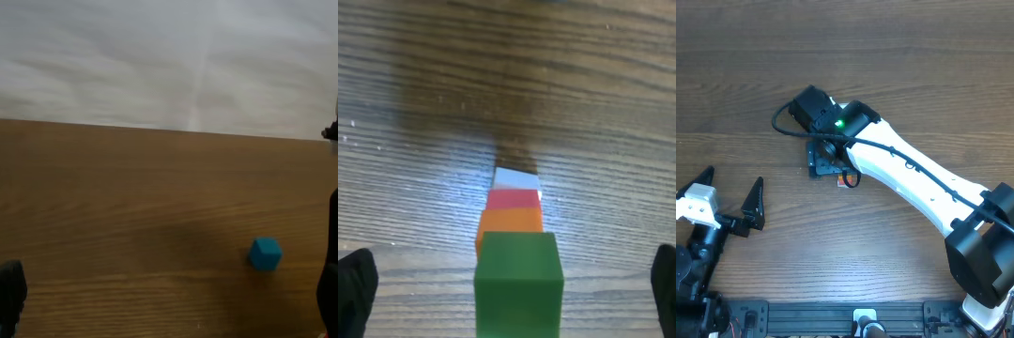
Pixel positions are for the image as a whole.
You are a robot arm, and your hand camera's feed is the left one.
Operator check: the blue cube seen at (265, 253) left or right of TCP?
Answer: right
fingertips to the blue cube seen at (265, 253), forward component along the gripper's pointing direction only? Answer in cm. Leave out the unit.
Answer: 20.1
